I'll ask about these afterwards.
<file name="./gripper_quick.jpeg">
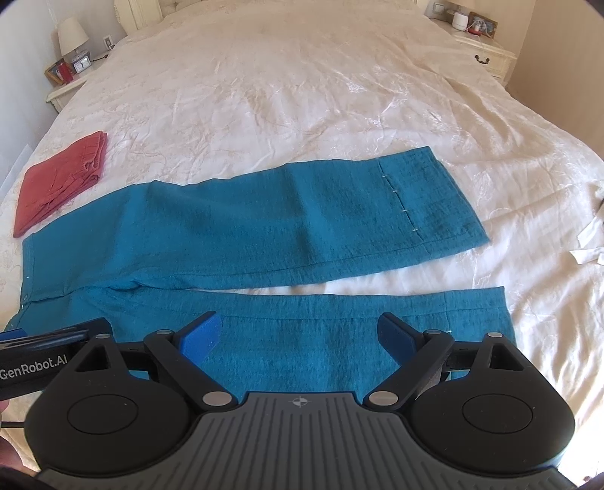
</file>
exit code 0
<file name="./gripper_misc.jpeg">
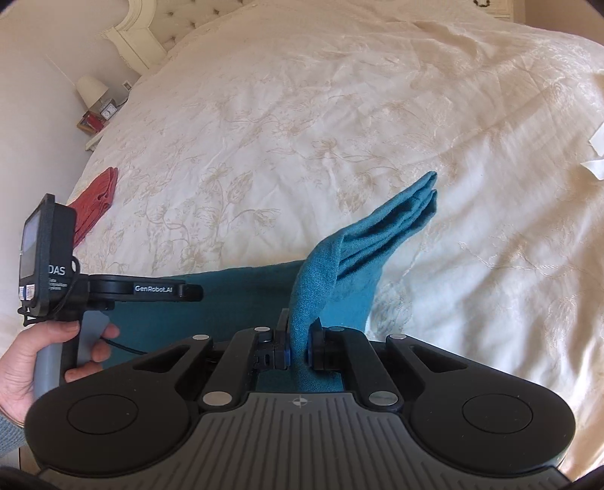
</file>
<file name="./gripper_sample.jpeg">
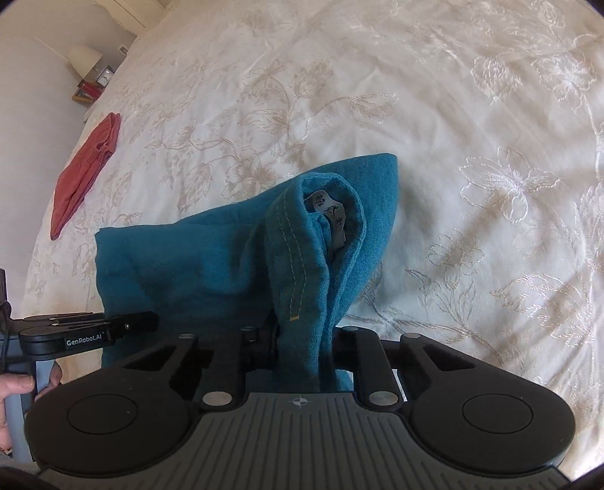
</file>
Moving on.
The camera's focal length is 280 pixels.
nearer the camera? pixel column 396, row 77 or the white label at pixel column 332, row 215 The nearer one is the white label at pixel column 332, row 215.
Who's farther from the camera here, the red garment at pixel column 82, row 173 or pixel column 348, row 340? I think the red garment at pixel column 82, row 173.
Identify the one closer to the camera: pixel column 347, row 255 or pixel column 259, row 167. Pixel column 347, row 255, I think.
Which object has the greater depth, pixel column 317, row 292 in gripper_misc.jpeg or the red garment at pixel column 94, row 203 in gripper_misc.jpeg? I'd go with the red garment at pixel column 94, row 203 in gripper_misc.jpeg.
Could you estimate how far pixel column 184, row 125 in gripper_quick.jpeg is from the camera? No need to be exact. The depth is 57 centimeters.
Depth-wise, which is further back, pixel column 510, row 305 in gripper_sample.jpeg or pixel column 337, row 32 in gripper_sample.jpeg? Pixel column 337, row 32 in gripper_sample.jpeg lies farther out.
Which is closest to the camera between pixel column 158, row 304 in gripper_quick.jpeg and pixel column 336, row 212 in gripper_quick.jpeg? Pixel column 158, row 304 in gripper_quick.jpeg is in front.
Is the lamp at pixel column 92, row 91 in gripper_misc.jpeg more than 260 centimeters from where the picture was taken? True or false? false
